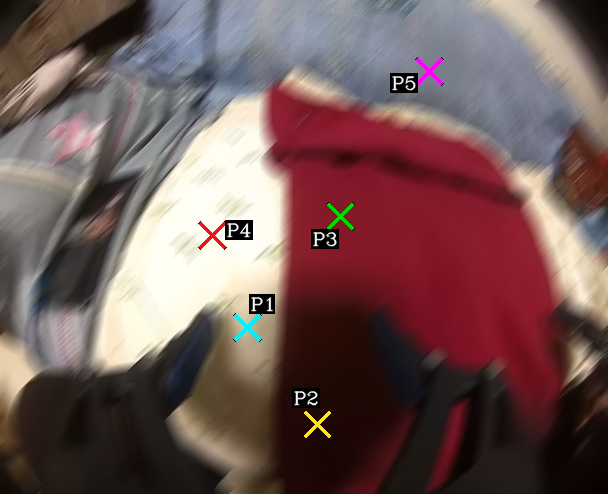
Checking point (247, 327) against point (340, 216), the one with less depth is point (247, 327).
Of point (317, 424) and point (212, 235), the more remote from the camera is point (212, 235).
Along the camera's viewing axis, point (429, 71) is 12 in out.
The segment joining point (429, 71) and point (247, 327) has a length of 21 in.
